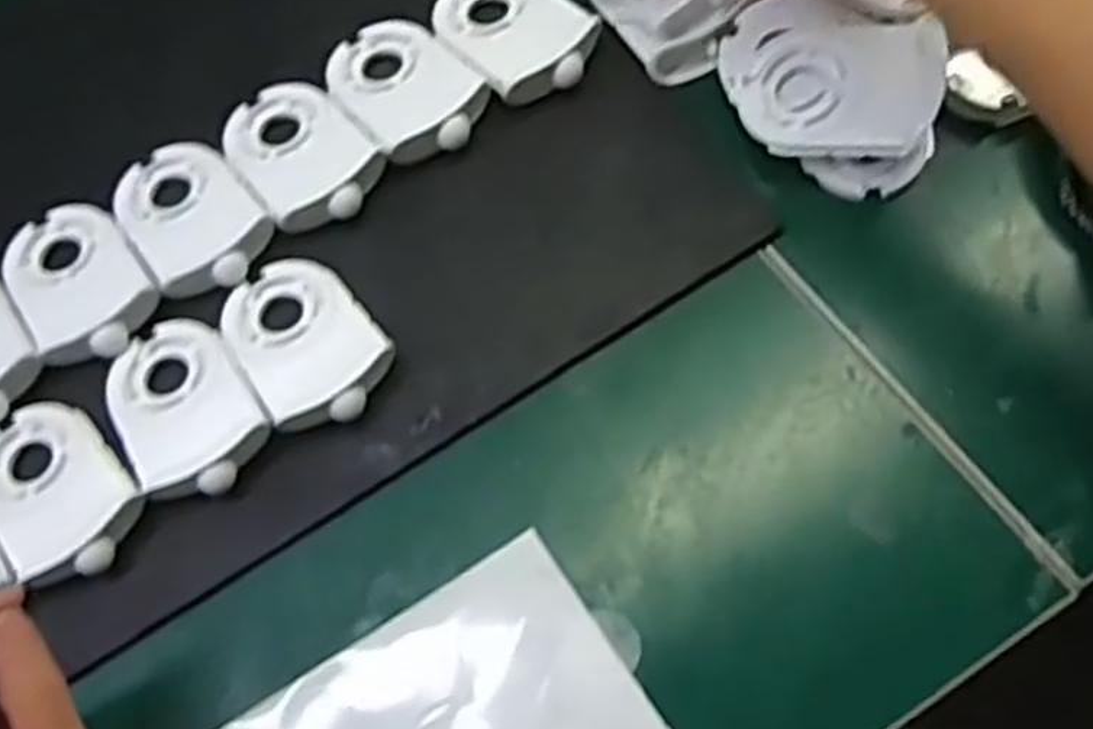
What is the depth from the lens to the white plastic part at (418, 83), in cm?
47.5
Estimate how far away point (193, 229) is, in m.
0.45
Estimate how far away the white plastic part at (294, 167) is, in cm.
47.0
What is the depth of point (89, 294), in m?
0.45
